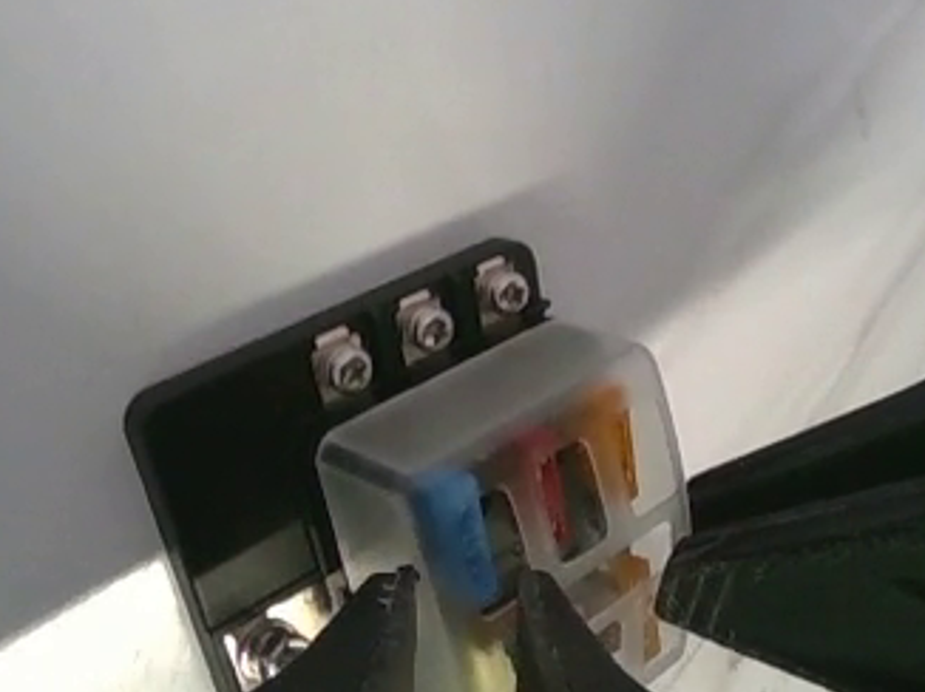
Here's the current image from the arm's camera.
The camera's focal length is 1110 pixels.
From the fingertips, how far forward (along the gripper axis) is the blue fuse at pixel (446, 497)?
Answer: 0.8 cm.
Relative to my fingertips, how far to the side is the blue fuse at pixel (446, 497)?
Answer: Right: 0.4 cm.
